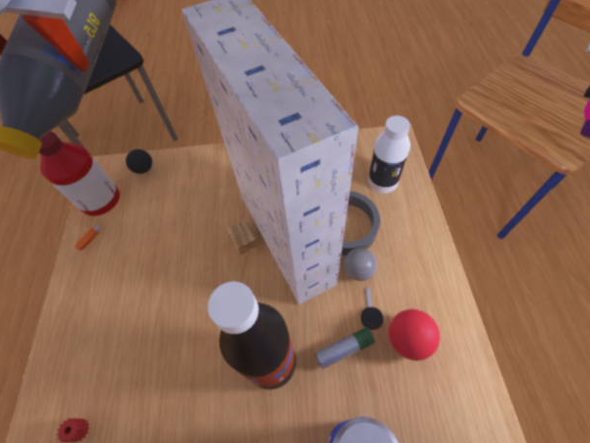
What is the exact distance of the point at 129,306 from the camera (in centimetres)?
47.4

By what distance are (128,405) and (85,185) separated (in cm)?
29.1

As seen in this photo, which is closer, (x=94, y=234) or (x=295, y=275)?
(x=295, y=275)

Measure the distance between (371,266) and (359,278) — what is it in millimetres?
21

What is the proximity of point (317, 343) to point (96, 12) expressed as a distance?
1.343ft

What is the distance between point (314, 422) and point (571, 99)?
1384 millimetres

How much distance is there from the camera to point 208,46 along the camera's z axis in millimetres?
273

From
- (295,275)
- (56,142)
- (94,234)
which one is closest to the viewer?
(295,275)

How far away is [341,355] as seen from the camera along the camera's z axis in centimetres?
41.1

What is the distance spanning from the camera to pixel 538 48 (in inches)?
80.50

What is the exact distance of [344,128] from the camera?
22.3 cm

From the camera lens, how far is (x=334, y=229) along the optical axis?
329 mm

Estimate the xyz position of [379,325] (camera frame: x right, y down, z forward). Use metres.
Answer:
(0.106, 0.129, 0.440)

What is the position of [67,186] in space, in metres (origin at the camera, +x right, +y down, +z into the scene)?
(-0.307, -0.047, 0.484)

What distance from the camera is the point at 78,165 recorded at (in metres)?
0.475

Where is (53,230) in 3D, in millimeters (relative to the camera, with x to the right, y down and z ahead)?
(-1069, 40, 1589)

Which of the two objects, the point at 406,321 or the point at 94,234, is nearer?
the point at 406,321

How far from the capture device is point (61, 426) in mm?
387

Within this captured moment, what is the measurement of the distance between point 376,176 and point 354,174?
54mm

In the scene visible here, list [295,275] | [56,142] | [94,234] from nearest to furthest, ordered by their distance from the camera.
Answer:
1. [295,275]
2. [56,142]
3. [94,234]

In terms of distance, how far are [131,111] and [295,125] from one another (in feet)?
6.621

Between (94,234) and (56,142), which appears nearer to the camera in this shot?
(56,142)

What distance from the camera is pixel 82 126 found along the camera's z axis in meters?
1.914
